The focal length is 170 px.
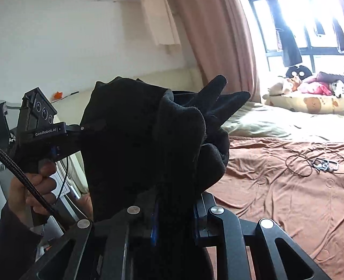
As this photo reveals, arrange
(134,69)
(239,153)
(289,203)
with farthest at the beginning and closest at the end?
(134,69)
(239,153)
(289,203)

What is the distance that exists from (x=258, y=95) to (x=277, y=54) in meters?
0.639

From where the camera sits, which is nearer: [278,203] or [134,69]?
[278,203]

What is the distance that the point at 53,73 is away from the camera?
35.15 inches

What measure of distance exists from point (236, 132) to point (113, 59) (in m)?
1.098

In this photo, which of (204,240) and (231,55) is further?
(231,55)

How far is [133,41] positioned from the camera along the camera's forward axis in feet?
4.258

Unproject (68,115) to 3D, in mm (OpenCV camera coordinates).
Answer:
(-694, -162, 985)

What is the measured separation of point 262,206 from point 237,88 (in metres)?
1.394

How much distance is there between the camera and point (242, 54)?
1486 millimetres

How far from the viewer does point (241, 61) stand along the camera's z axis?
1519mm

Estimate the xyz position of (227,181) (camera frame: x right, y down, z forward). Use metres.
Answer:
(0.265, 0.204, 0.783)

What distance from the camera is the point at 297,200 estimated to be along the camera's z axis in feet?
1.700

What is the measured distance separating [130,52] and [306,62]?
2113 mm

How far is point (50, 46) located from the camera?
0.824m

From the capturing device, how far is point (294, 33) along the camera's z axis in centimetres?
143.4

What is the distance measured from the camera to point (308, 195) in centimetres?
51.3
